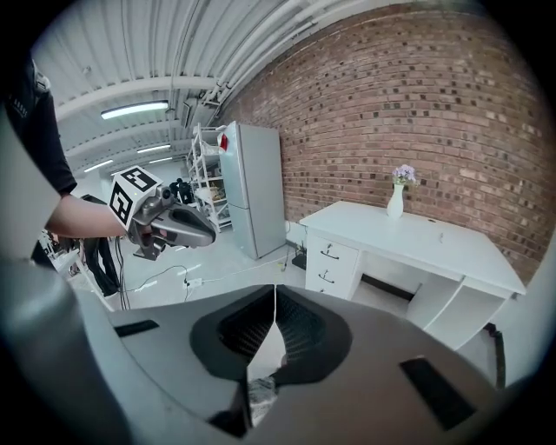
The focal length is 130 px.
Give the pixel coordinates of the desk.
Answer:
[418,238]

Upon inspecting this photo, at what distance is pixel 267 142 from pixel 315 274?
140.5 cm

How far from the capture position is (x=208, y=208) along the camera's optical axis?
2876mm

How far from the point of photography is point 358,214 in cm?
84.2

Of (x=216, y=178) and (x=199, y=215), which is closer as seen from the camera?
(x=199, y=215)

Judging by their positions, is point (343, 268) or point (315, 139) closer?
point (343, 268)

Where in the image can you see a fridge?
[252, 200]

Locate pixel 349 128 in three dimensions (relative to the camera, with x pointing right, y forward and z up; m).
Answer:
(0.611, 0.908, 0.772)

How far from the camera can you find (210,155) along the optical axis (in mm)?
2167

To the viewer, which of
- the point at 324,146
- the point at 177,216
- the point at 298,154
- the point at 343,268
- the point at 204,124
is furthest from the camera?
the point at 204,124

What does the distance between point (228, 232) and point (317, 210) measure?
1.816 m

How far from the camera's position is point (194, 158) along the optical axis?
8.916ft

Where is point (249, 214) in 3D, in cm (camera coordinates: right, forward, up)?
(-30.2, 144.5, 6.0)

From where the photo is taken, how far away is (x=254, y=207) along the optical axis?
146.1 cm

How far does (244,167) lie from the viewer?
4.198 feet

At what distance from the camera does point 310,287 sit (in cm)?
99.9

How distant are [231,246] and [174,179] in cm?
436.3

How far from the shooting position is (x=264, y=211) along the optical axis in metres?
1.575

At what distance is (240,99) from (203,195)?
2.102 meters
